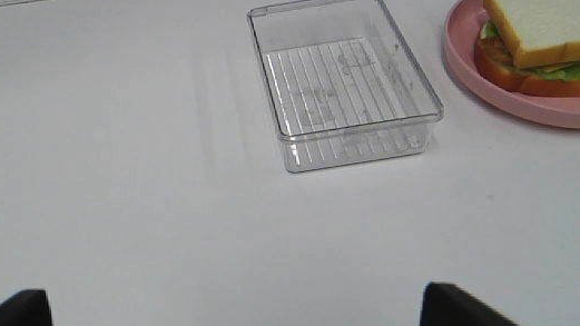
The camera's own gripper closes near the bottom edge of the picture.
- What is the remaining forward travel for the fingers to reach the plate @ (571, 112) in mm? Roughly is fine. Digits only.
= 342
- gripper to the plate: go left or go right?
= right
